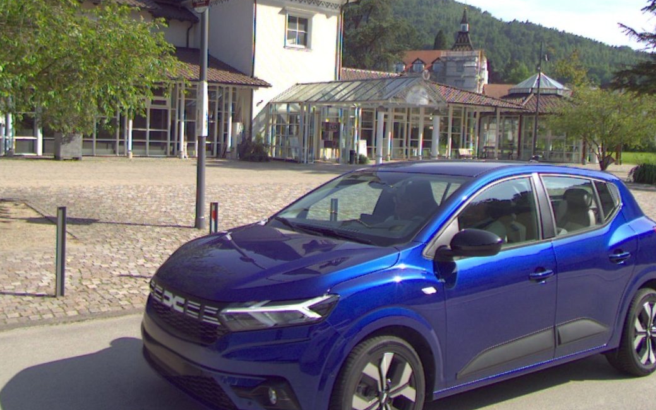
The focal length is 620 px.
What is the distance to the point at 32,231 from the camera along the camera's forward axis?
8645 mm

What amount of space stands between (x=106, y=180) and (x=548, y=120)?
3008 cm

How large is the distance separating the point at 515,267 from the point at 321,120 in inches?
1059

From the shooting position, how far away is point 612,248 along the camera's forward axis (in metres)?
4.65

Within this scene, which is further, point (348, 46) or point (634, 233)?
point (348, 46)

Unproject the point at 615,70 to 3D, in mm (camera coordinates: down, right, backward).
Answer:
(-5617, 12175, -28586)

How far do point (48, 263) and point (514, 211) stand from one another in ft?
14.0

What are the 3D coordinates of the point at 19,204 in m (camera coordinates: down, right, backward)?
(0.01, -5.59, -10.63)

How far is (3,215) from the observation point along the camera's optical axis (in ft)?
30.7

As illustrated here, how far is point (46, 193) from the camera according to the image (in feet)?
39.2

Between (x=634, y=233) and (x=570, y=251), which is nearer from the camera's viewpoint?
(x=570, y=251)

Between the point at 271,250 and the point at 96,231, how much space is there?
5.81 meters

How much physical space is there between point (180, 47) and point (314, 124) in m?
7.67

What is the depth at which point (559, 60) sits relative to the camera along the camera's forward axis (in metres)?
57.6

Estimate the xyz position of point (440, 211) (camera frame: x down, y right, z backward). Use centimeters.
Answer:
(4, 89, -523)

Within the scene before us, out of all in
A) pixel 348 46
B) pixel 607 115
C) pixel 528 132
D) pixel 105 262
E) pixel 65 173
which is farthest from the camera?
pixel 348 46

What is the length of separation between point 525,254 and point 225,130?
2473 cm

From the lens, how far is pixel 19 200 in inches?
435

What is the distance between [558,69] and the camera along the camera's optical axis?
5845cm

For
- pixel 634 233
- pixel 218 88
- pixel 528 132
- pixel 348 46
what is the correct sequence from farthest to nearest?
pixel 348 46 > pixel 528 132 > pixel 218 88 > pixel 634 233

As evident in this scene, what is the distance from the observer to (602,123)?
40.3m

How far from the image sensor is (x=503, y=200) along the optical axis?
4056 mm
